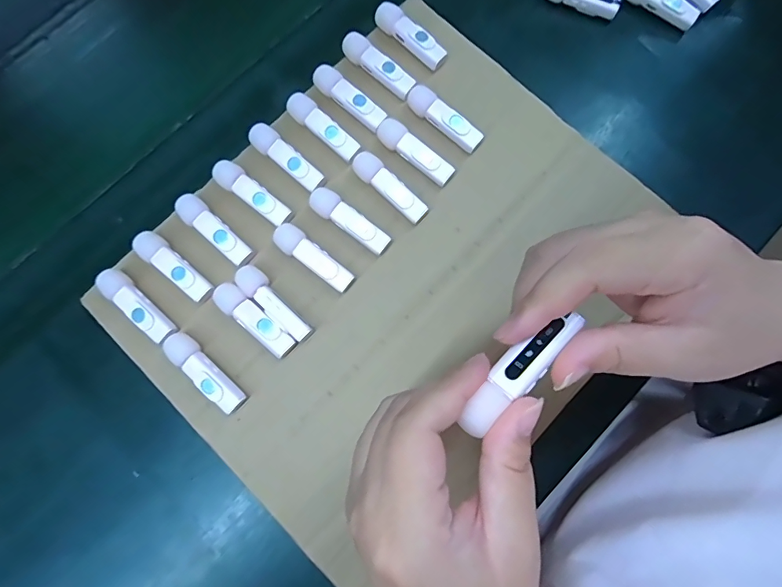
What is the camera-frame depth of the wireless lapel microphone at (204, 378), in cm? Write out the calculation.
Opposite edges: (168, 336), (237, 407)
Physical span across the view ~ 6.8 cm
Apparent span = sqrt((237 - 168)**2 + (407 - 336)**2) = 99 px
Focal length ~ 450 px
Depth = focal length * physical span / apparent span = 450 * 6.8 / 99 = 30.9 cm
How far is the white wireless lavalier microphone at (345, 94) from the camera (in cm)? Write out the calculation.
Opposite edges: (315, 70), (380, 123)
Physical span across the view ~ 6.3 cm
Apparent span = sqrt((380 - 315)**2 + (123 - 70)**2) = 84 px
Depth = focal length * physical span / apparent span = 450 * 6.3 / 84 = 33.8 cm
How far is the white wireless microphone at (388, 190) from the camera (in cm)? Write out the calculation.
Opposite edges: (356, 155), (420, 219)
Physical span across the view ~ 6.6 cm
Apparent span = sqrt((420 - 356)**2 + (219 - 155)**2) = 91 px
Depth = focal length * physical span / apparent span = 450 * 6.6 / 91 = 32.6 cm
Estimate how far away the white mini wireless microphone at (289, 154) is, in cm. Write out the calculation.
Opposite edges: (251, 127), (319, 184)
Physical span across the view ~ 6.5 cm
Apparent span = sqrt((319 - 251)**2 + (184 - 127)**2) = 89 px
Depth = focal length * physical span / apparent span = 450 * 6.5 / 89 = 32.9 cm
